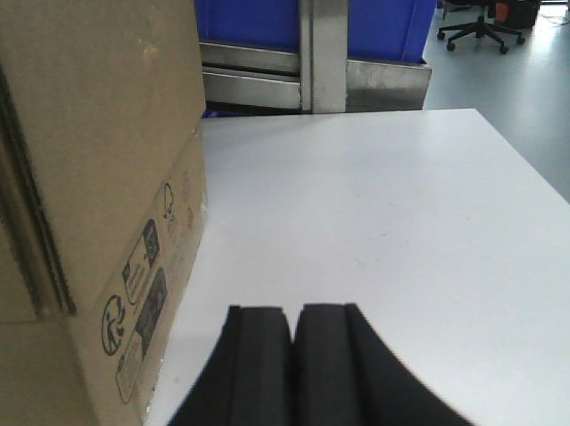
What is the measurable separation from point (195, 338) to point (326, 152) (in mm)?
314

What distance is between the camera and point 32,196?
169mm

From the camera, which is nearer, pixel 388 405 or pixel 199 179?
pixel 388 405

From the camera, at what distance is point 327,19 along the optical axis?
2.161ft

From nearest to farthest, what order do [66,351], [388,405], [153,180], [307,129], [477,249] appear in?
[388,405] → [66,351] → [153,180] → [477,249] → [307,129]

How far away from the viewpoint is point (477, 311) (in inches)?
14.72

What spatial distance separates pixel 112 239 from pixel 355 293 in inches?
8.47

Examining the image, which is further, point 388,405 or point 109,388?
point 109,388

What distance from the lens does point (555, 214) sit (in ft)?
1.570

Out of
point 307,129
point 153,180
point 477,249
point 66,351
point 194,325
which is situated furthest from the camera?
point 307,129

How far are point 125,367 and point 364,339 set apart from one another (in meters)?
0.198

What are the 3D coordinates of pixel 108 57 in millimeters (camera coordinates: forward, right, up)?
(221, -75, 67)

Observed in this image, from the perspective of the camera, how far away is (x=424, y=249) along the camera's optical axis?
0.439m

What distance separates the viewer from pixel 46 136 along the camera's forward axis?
17.0cm

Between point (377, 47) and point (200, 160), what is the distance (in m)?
0.416

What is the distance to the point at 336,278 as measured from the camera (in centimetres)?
40.9

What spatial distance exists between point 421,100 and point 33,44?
68.0cm

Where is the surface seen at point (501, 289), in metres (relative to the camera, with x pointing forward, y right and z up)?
(0.392, 0.163, -0.058)

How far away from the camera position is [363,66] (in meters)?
0.736

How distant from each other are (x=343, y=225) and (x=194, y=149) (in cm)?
15.3

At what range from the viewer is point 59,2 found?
178mm

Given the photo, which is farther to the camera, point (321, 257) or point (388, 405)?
point (321, 257)

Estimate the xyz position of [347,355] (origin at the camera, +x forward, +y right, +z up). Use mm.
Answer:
(93, 11, -25)
